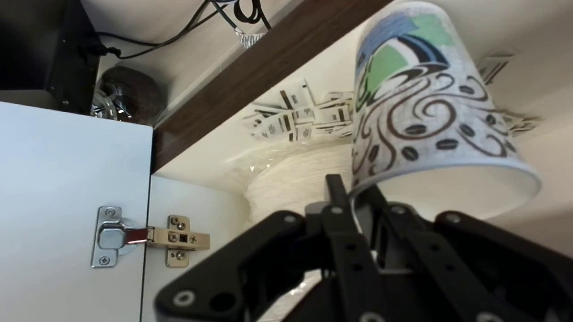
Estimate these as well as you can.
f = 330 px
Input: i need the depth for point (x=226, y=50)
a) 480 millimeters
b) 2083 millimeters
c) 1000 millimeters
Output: c) 1000 millimeters
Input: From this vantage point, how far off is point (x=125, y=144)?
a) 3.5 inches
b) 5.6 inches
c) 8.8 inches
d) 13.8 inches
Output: d) 13.8 inches
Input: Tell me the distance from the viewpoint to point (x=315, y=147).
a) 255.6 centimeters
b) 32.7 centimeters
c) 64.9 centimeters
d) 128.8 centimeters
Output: b) 32.7 centimeters
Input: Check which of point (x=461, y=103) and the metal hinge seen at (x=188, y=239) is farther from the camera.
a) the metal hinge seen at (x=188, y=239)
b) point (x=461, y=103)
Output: a) the metal hinge seen at (x=188, y=239)
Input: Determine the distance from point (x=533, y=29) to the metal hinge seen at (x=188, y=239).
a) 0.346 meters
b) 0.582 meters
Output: a) 0.346 meters
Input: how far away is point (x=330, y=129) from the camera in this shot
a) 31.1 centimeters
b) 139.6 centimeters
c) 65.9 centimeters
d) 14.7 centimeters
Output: a) 31.1 centimeters
